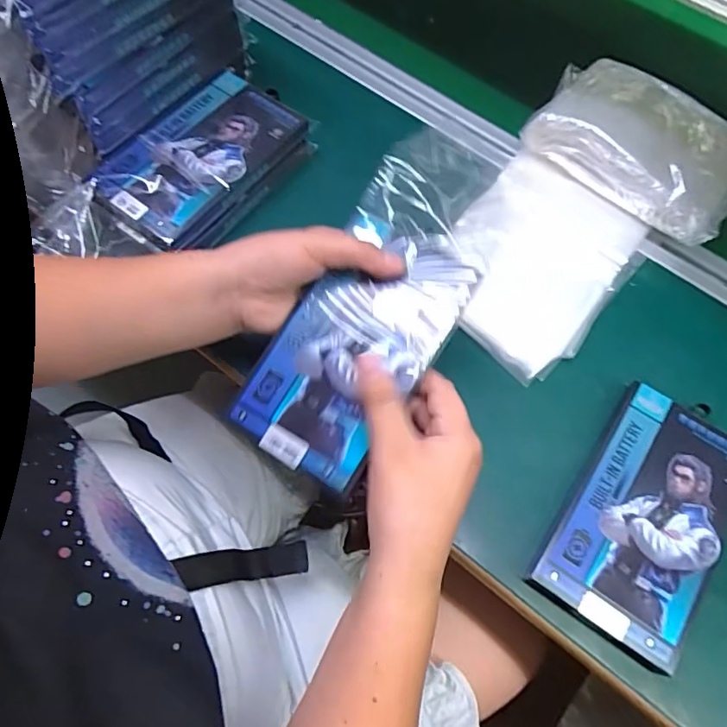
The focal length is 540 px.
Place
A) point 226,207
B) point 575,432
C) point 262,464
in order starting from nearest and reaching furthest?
point 575,432, point 226,207, point 262,464

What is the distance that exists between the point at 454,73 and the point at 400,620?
1.692ft

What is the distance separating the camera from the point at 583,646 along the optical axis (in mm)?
341

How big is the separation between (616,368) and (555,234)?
13.4 centimetres

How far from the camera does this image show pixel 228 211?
43.6 cm

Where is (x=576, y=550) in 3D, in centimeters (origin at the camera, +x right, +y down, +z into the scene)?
(13.6, 12.0, 34.3)

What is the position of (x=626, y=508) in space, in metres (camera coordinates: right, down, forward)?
(0.174, 0.095, 0.354)

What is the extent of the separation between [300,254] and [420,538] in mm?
181

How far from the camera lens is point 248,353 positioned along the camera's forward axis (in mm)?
413

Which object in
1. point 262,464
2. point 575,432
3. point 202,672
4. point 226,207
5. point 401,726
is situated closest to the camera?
point 202,672

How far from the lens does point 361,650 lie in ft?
0.914

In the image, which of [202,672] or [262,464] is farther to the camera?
[262,464]

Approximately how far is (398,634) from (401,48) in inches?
21.17

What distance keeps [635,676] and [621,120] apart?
0.430 metres

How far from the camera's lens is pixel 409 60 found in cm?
54.2

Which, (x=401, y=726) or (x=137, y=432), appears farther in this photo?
(x=137, y=432)

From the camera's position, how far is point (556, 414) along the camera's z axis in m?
0.396

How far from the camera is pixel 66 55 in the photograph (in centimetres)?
37.1

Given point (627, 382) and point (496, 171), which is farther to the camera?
point (496, 171)

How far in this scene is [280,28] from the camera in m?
0.559

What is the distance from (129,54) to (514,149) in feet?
1.078

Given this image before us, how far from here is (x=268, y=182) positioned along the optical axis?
0.456m

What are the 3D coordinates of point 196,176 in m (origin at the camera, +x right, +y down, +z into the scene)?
(-0.134, -0.150, 0.430)
